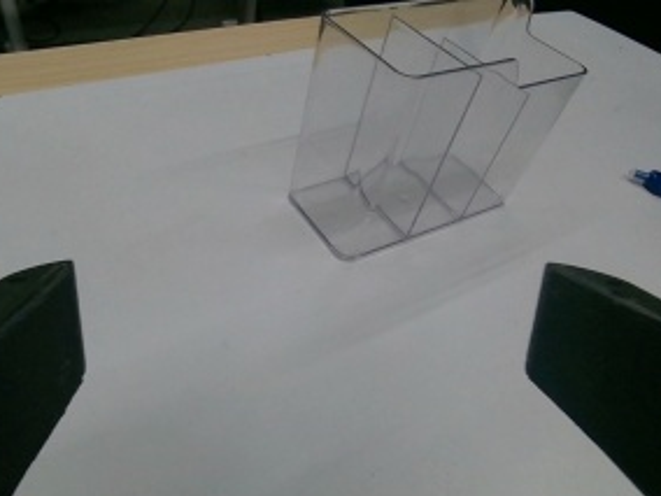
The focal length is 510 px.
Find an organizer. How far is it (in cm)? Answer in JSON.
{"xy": [441, 89], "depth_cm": 19.6}
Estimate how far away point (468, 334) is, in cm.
24.1
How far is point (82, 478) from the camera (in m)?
0.177
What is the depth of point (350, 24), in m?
0.227
